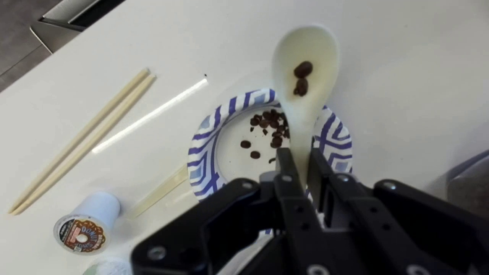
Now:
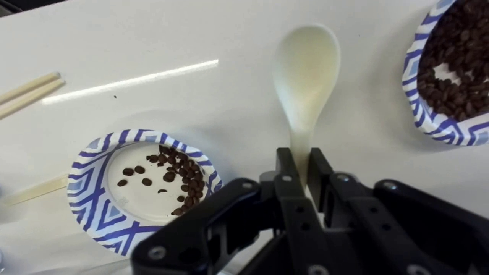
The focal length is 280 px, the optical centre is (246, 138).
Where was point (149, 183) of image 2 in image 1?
[258, 155]
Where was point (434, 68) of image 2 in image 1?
out of view
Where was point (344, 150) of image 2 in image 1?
[456, 54]
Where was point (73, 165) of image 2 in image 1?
[189, 151]
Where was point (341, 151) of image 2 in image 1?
[453, 56]
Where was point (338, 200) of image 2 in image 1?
on the gripper
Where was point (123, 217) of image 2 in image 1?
hidden
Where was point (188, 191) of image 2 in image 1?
hidden
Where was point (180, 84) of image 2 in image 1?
[267, 39]
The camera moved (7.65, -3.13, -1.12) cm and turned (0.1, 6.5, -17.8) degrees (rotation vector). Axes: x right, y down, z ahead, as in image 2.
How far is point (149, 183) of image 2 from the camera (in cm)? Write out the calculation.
In image 1: (258, 155)
Lens distortion: small
Without the rotation = (258, 155) rotated by (-0.1, -6.5, 17.8) degrees = (221, 153)
Disparity in x = 221 − 149 = 72 px
Pixels from centre = 221 − 246 = -25 px
Depth = (focal length × move right − pixels from centre × move ahead) / disparity = (280 × 7.65 − (-25) × (-1.12)) / 72 = (2142 − 28) / 72 = 2114 / 72 = 29.4 cm
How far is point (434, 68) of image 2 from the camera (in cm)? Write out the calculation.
In image 1: out of view, so can't triangulate
Estimated depth ≈ 25.6 cm
